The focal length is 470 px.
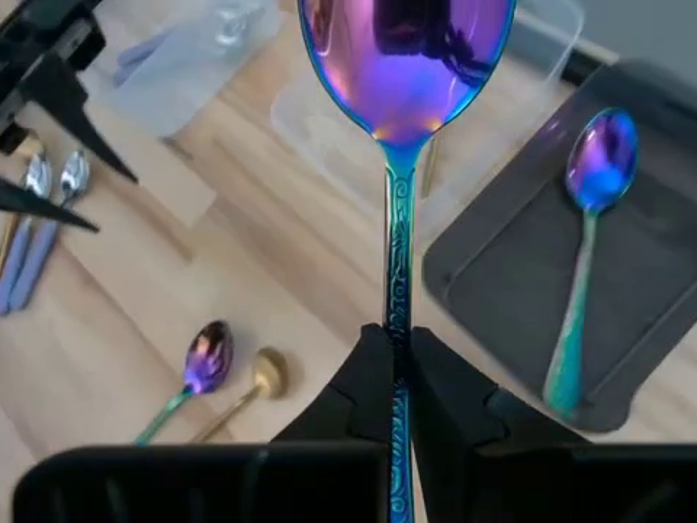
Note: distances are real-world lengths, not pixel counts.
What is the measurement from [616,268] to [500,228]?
3.31 inches

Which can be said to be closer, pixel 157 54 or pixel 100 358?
pixel 100 358

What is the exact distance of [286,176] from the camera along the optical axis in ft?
1.376

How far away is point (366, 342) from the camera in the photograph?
0.313ft

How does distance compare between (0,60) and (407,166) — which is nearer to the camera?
(407,166)

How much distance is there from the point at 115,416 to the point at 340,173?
10.89 inches

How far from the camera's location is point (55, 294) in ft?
1.469

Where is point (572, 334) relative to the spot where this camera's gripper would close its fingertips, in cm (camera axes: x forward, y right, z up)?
(20.9, 14.0, -3.1)

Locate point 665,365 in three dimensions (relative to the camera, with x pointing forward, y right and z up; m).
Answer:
(0.302, 0.208, -0.068)

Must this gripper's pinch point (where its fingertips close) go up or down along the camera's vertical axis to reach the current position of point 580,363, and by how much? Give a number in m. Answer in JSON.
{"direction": "down", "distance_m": 0.050}

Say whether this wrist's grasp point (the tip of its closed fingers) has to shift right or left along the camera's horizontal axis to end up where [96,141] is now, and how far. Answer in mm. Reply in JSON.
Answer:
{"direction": "left", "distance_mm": 167}

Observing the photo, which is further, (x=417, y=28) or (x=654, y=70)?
(x=654, y=70)

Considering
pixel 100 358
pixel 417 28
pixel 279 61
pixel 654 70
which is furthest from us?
pixel 279 61

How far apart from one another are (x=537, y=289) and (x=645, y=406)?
0.099 metres

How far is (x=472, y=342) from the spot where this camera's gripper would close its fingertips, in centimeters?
24.4

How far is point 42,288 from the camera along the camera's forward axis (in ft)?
1.488

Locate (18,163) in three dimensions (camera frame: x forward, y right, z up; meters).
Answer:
(0.510, -0.353, 0.105)

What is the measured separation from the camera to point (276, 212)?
1.349 feet

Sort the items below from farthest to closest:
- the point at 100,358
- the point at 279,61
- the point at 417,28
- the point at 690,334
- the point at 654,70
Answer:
the point at 279,61 > the point at 100,358 > the point at 654,70 > the point at 690,334 > the point at 417,28

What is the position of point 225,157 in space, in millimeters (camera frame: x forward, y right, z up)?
(442, -114, 97)

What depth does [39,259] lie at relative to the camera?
1.501 feet

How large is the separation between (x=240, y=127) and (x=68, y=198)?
188 millimetres

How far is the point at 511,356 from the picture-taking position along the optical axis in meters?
0.328

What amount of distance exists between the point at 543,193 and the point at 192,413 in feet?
1.058

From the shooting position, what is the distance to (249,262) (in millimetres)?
404

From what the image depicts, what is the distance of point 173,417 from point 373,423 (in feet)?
1.193

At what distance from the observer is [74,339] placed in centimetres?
42.8
